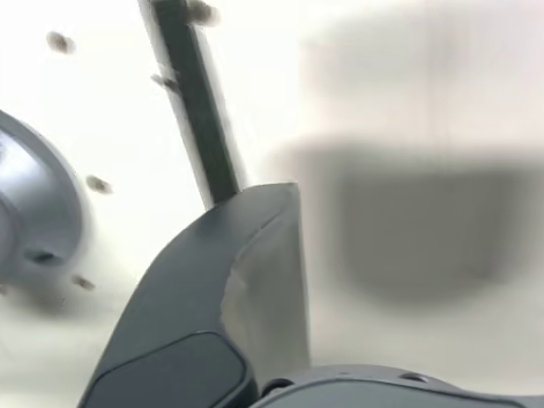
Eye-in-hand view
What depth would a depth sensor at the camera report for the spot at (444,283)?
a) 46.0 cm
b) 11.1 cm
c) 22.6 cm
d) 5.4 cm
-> c
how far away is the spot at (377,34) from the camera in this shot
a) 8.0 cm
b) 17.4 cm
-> b
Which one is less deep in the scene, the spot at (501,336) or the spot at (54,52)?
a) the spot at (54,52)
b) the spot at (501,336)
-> a
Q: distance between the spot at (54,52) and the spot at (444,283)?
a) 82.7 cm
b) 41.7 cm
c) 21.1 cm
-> c
